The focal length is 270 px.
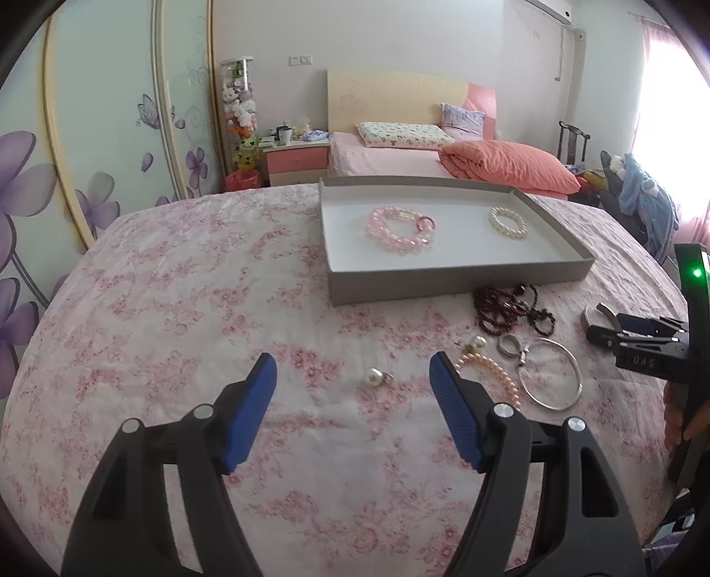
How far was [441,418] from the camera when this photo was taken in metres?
0.154

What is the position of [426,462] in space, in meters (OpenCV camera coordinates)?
(0.043, 0.102, 0.133)

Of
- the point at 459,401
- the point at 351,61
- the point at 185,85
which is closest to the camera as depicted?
the point at 459,401

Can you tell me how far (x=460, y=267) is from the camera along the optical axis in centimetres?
21.1

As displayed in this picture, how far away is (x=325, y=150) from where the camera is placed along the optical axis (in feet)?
5.612

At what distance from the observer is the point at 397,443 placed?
14.3 centimetres

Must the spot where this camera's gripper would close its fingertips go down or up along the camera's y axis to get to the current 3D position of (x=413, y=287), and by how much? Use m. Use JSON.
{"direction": "up", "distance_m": 0.037}

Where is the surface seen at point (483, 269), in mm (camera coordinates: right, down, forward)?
(111, -17, 216)

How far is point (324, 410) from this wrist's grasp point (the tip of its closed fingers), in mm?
53

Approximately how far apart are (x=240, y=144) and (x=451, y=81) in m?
1.770

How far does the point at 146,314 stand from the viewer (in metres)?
0.207

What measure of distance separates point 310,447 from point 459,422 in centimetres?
9.9

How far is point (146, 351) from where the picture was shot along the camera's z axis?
177 millimetres

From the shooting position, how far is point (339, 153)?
1514 millimetres

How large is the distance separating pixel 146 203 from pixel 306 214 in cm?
109.8

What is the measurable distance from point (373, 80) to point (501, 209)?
1.946 metres

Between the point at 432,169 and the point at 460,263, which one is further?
the point at 432,169

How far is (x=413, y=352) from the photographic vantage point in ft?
0.630

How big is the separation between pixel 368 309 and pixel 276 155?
71.91 inches

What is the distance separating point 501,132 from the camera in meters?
2.048

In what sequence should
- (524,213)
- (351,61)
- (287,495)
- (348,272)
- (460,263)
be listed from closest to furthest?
(287,495)
(348,272)
(460,263)
(524,213)
(351,61)

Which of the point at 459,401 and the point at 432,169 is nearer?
the point at 459,401

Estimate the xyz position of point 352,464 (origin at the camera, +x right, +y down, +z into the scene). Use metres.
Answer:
(-0.001, 0.100, 0.133)

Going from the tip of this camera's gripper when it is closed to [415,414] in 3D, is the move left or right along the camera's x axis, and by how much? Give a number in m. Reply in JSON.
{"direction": "right", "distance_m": 0.039}

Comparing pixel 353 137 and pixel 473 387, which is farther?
pixel 353 137

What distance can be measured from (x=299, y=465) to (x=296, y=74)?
2.278m

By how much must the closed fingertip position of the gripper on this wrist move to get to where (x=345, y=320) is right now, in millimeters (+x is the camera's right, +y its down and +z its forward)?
(-6, -10, 83)
